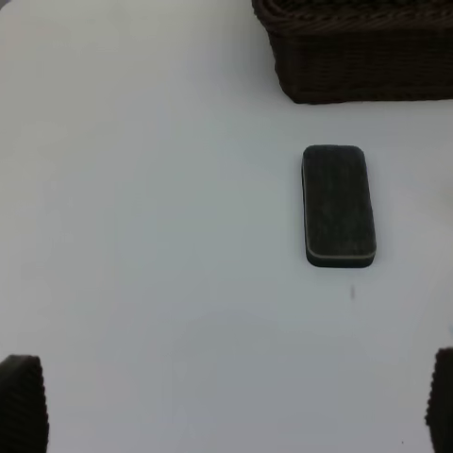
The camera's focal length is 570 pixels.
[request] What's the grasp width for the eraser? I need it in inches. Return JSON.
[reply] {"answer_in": 2.0}
